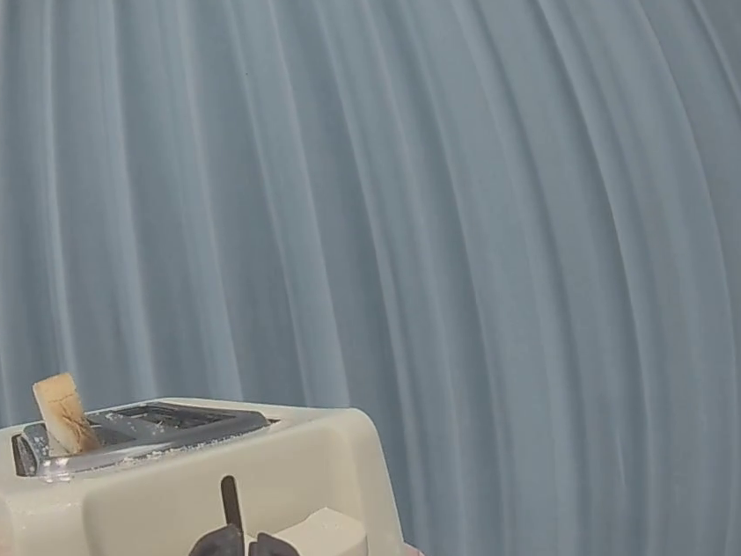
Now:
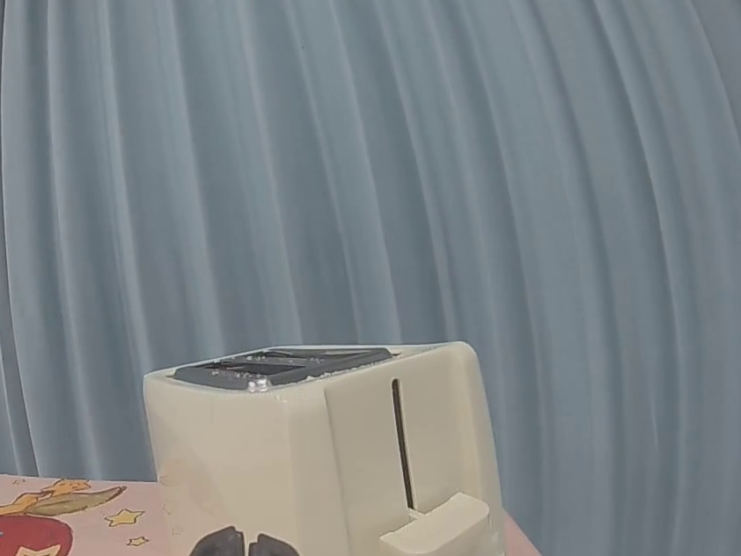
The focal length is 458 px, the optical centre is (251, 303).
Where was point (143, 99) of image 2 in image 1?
[80, 125]
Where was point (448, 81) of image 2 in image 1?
[395, 106]
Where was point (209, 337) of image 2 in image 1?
[143, 375]
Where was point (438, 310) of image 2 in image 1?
[387, 348]
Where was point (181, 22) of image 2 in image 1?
[122, 45]
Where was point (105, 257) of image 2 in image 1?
[36, 290]
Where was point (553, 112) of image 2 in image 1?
[507, 137]
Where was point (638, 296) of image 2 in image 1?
[600, 329]
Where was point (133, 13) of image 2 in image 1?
[75, 36]
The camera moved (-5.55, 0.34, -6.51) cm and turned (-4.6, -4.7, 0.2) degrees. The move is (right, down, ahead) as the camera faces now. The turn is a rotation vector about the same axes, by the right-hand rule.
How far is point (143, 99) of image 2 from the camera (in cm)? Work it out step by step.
In image 1: (80, 125)
Lens distortion: too large to triangulate
Estimated depth ≈ 105.2 cm
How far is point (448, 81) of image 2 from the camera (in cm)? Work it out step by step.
In image 1: (395, 106)
Lens distortion: too large to triangulate
Estimated depth ≈ 80.4 cm
